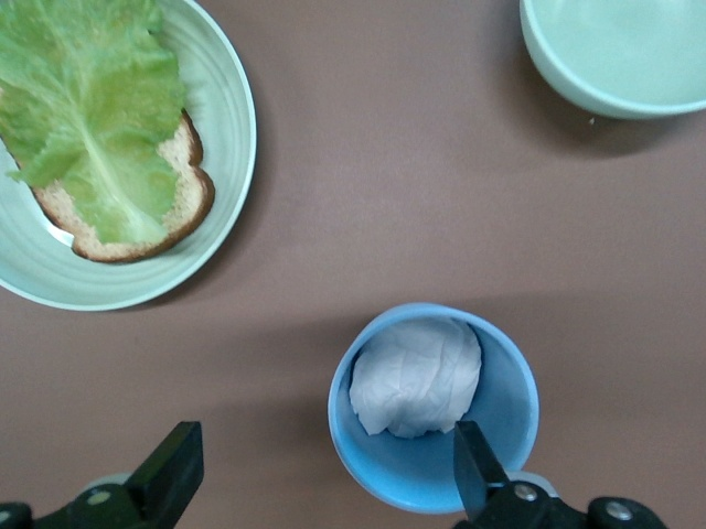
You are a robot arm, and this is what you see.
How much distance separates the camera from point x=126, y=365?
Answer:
27.3 cm.
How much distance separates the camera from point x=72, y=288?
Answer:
25.9 cm.
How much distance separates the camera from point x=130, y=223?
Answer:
21.2 cm.
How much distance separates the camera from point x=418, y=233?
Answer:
26.1 cm.
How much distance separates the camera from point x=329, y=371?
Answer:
26.6 cm.
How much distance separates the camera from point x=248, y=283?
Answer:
26.7 cm.
